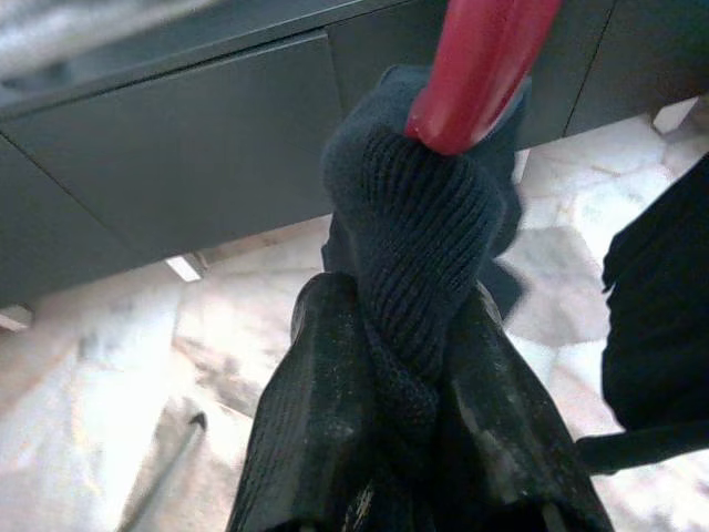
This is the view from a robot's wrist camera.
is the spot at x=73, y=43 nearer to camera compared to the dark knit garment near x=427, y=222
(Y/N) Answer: N
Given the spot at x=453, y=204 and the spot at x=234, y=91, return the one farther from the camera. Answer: The spot at x=234, y=91
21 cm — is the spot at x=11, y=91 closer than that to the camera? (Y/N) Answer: N
